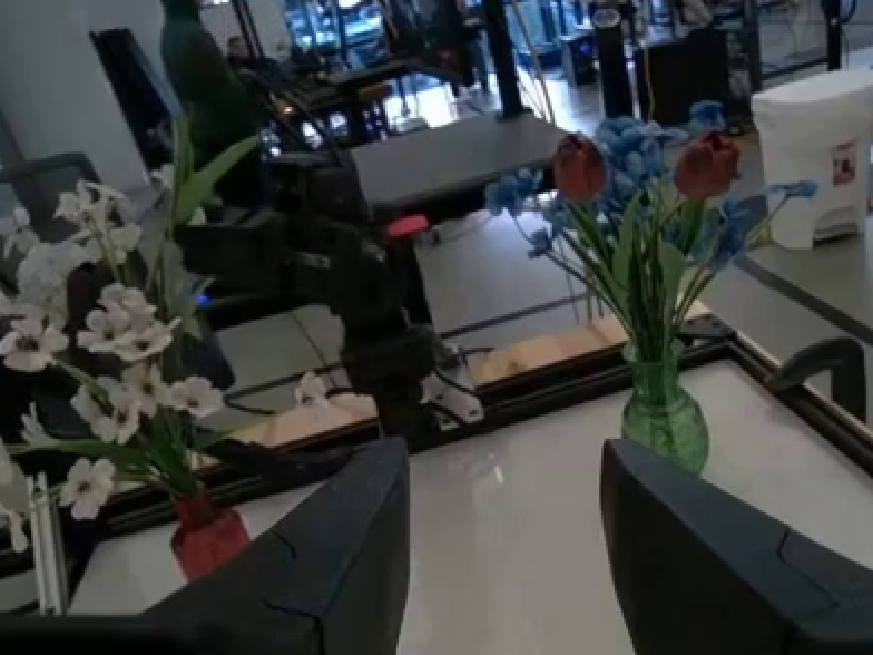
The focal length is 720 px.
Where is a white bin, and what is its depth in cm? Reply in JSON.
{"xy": [818, 130], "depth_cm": 278.5}
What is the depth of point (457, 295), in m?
3.279
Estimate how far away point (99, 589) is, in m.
0.697
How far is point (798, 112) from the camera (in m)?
2.775
